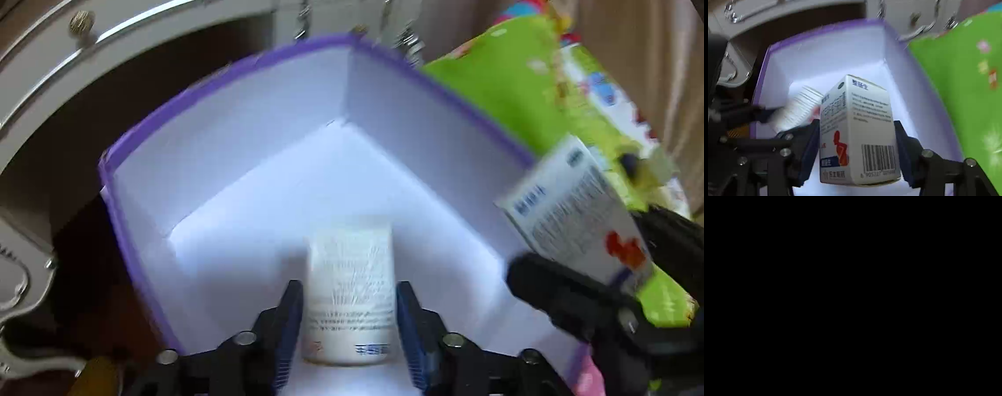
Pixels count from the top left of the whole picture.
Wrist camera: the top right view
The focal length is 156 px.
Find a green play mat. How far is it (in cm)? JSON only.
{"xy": [981, 89], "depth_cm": 14.1}
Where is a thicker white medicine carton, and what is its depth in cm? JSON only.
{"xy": [862, 122], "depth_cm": 9.0}
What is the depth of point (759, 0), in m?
0.297
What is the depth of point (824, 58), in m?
0.300
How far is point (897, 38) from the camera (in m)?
0.230
